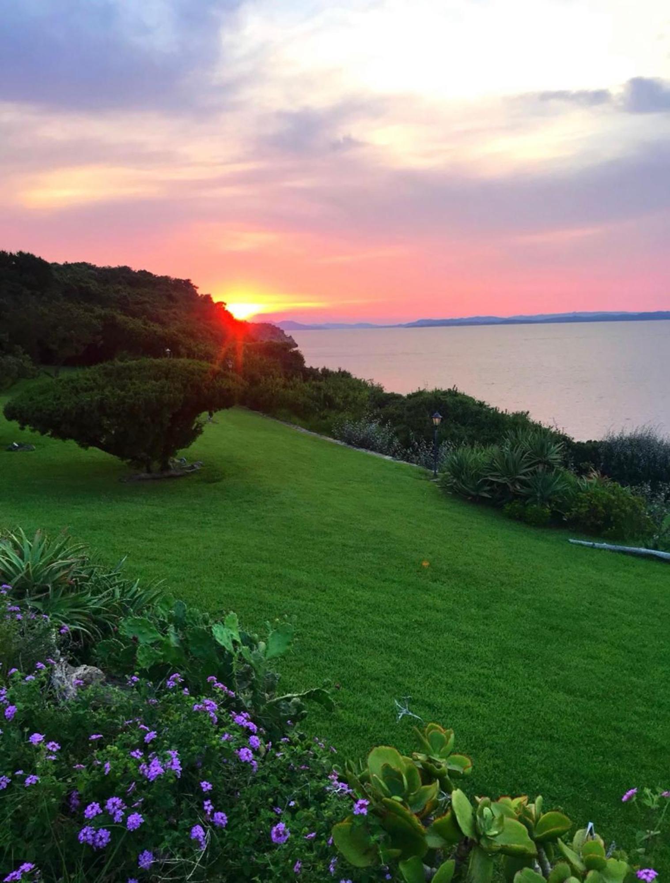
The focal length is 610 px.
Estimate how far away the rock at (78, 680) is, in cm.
290.8
